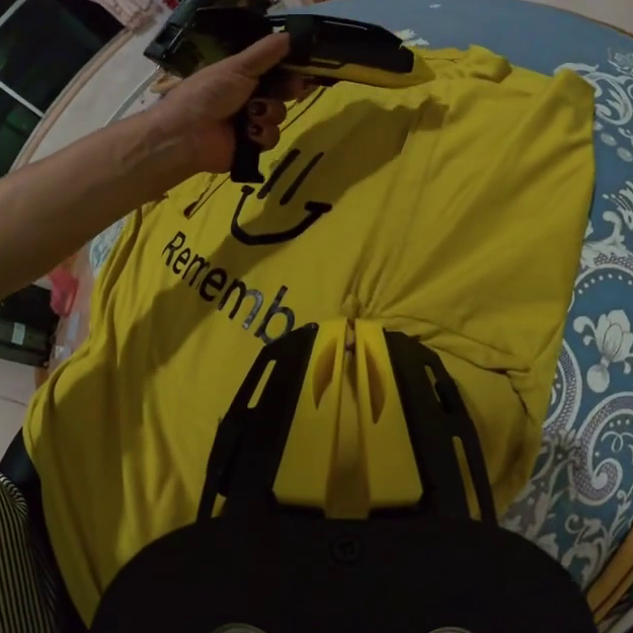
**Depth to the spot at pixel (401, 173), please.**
around 0.29 meters

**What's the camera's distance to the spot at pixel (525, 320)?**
around 0.19 meters

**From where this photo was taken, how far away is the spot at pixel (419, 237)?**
around 0.25 meters

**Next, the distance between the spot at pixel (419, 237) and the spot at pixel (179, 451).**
around 0.36 meters

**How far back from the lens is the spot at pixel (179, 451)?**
around 0.31 meters

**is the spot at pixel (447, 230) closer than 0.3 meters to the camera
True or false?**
true

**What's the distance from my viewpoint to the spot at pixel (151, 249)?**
around 0.48 meters

